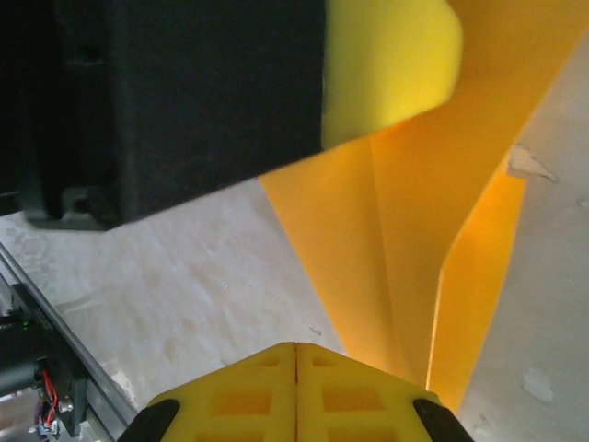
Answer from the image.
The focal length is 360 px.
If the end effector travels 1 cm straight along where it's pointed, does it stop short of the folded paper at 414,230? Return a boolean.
true
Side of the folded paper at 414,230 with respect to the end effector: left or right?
right
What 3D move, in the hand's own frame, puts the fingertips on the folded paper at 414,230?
right: 3.4 cm, then up: 2.6 cm, then forward: 2.4 cm
